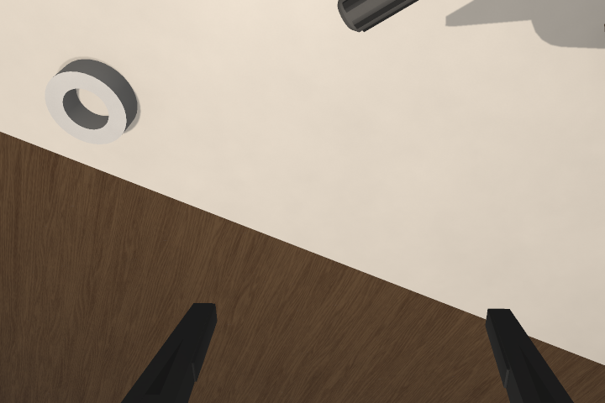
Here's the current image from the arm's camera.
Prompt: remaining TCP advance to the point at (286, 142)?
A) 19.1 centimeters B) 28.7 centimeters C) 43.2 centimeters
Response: B

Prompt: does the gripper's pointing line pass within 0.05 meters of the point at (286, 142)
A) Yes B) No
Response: B

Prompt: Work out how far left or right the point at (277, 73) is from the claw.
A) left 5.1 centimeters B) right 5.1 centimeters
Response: A

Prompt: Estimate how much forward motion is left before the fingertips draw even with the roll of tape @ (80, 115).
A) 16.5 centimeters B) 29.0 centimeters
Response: B

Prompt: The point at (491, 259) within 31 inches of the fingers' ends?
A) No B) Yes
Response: B

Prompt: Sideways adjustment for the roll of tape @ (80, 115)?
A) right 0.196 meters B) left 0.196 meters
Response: B

